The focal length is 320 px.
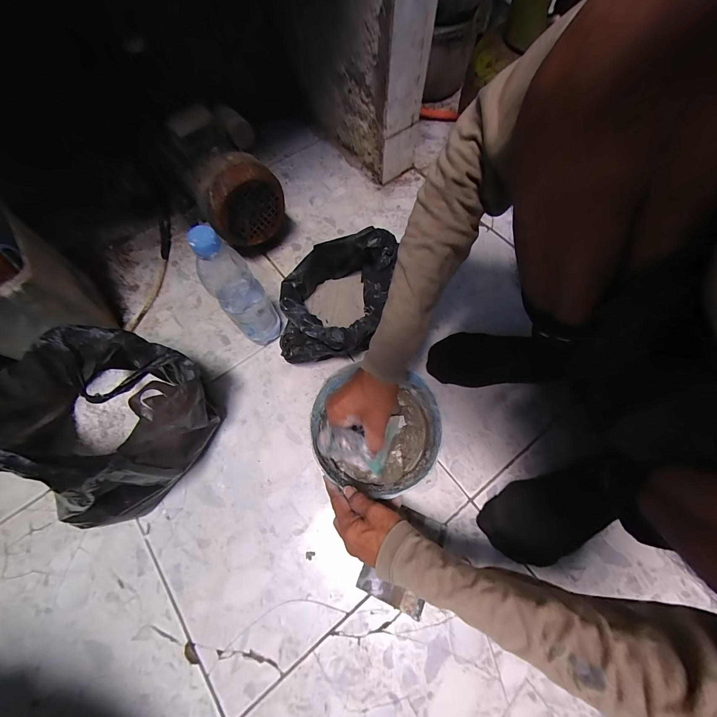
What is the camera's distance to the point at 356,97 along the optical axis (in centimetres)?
63.9

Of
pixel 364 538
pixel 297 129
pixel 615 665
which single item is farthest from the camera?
pixel 297 129

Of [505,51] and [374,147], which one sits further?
[374,147]

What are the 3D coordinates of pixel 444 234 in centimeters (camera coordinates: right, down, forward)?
(8.7, -12.5, 32.2)

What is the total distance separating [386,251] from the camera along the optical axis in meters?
0.52

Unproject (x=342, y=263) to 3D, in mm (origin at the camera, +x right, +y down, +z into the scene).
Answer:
(-28, -166, 557)

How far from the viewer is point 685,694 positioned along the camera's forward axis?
195 mm

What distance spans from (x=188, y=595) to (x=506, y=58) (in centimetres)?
95.1

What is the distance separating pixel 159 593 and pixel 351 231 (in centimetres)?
68.2

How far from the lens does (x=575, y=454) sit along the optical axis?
0.48 meters

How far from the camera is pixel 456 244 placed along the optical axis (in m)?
0.34

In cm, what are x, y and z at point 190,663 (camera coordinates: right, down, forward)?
(-21.1, 38.3, 40.2)

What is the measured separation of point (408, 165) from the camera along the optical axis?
0.71m

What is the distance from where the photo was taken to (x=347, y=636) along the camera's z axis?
40.9 cm

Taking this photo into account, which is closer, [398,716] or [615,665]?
[615,665]

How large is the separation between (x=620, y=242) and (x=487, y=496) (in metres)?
0.38

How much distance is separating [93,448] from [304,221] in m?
0.54

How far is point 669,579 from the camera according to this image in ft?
1.39

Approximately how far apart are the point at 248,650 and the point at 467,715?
27.6 centimetres

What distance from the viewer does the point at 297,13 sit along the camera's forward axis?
21.22 inches

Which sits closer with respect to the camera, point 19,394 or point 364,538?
point 364,538

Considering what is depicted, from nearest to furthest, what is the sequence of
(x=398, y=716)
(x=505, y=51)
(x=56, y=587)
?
(x=398, y=716) → (x=56, y=587) → (x=505, y=51)

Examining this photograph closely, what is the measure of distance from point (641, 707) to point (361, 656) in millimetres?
306
